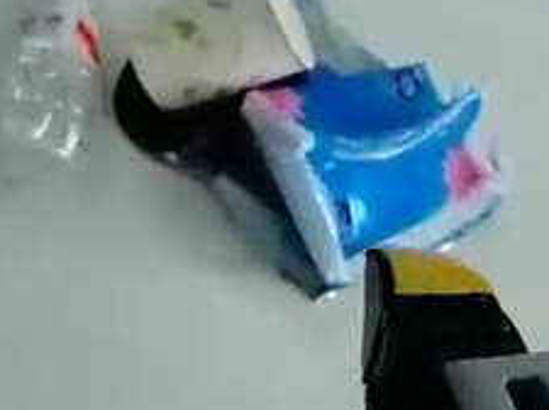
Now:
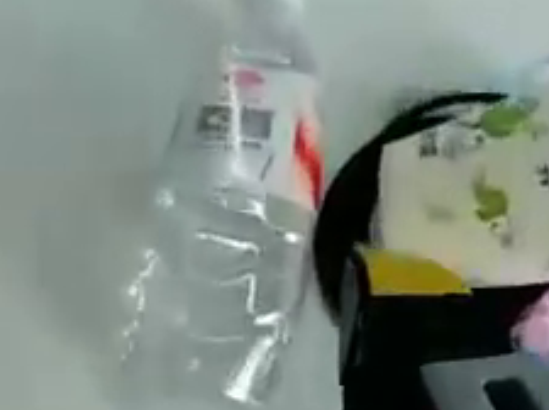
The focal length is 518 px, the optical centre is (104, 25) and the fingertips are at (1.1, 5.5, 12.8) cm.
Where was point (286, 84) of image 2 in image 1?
[73, 0]
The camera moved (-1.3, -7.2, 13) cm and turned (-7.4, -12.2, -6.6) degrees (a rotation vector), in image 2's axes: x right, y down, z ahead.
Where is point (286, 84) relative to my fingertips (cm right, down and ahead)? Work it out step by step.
In image 1: (73, 0)
Lens distortion: small
With the camera's turn undone = (73, 0) rotated by (7.4, 12.2, 6.6) degrees = (191, -66)
Shift in y = -66 - 84 = -150 px
Pixels from centre = -66 - 25 = -91 px
Depth = (focal length * move down - pixels from centre * move ahead) / shift = (518 * (-7.2) - (-91) * 13) / (-150) = (-3729.6 - (-1183)) / (-150) = -2546.6 / (-150) = 17.0 cm
Right of the camera ~ 6.3 cm
Down from the camera ~ 2.0 cm
From the fingertips = (right, down, depth) - fingertips = (6.3, 2.0, 17.0) - (1.1, 5.5, 12.8) = (5.2, -3.5, 4.2) cm
Would the fingertips close on that exact spot? no
